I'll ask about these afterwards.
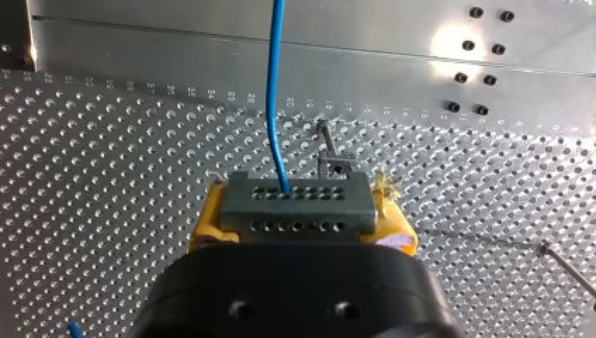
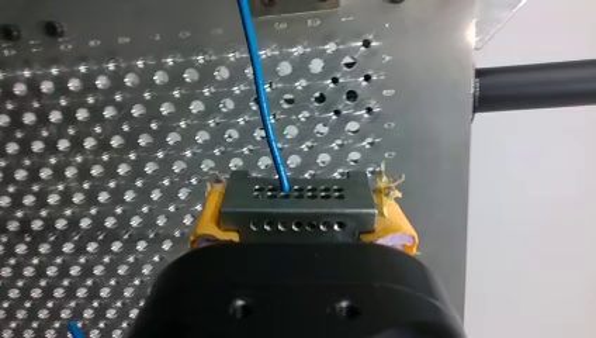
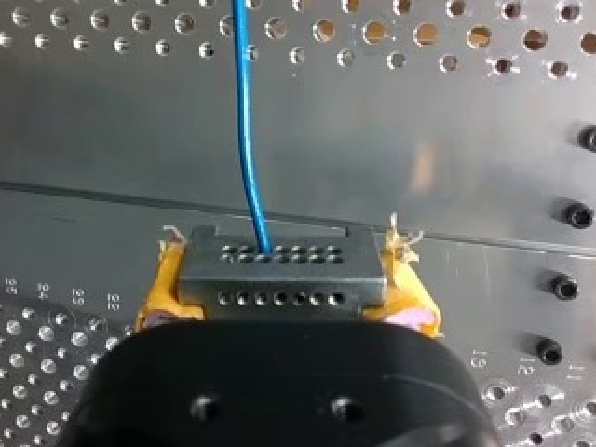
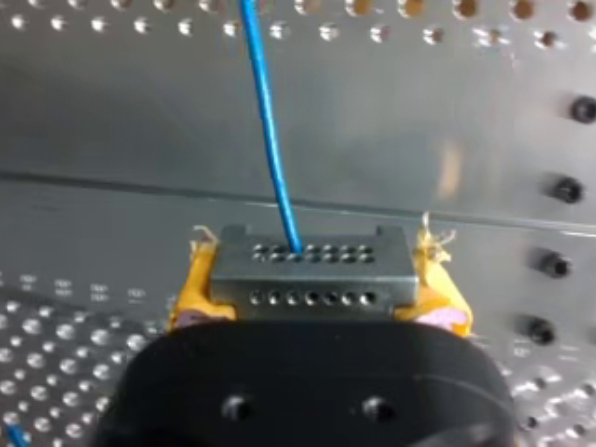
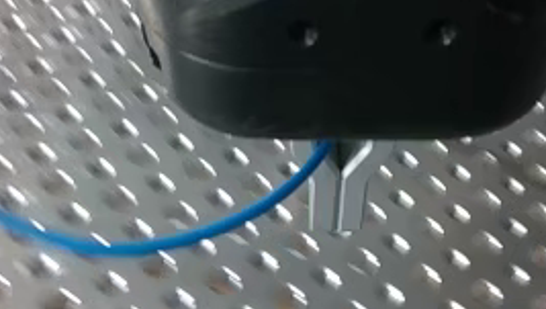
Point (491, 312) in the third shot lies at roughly 24.6 cm from the camera.
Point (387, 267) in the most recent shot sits 19.4 cm from the camera.
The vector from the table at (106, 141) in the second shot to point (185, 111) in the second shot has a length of 6.2 cm.
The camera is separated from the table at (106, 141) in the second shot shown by 29.3 cm.
